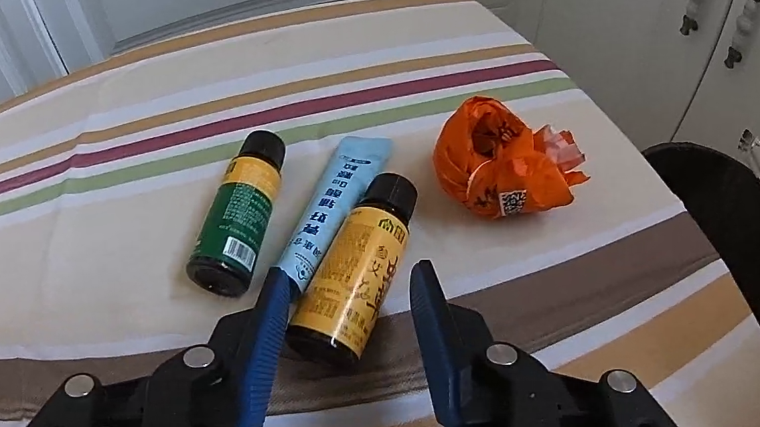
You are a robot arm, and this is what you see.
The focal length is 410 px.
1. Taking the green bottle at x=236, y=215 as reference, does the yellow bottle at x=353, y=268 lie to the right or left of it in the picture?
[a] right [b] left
a
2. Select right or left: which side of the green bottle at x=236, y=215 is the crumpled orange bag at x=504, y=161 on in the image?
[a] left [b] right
b
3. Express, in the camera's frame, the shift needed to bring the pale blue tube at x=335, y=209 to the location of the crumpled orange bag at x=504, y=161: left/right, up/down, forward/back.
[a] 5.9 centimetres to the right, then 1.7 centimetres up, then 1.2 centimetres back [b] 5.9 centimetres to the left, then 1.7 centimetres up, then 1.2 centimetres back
a
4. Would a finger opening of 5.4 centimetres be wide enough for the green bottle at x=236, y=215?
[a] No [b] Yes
b
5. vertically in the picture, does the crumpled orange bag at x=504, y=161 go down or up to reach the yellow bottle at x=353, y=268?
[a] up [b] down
b
